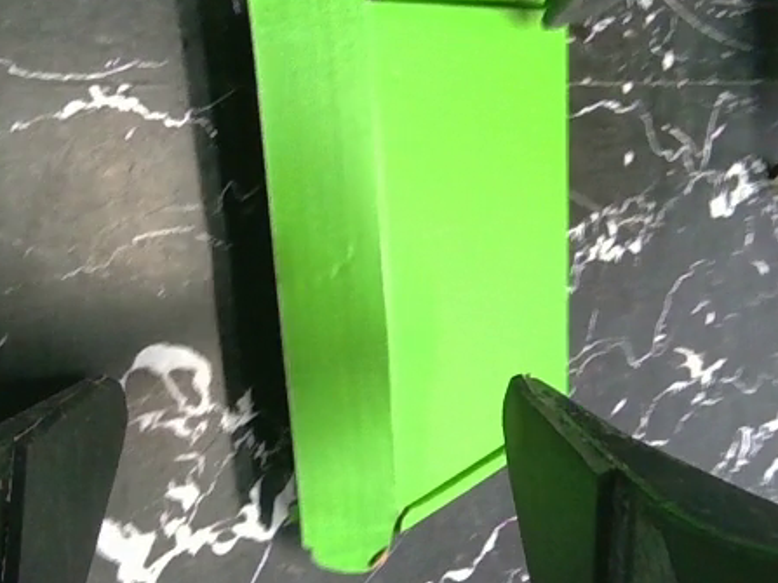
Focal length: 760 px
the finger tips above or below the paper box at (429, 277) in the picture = Below
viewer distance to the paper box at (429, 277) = 17.4 centimeters
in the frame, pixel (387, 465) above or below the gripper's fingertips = Below
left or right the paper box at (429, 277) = Right
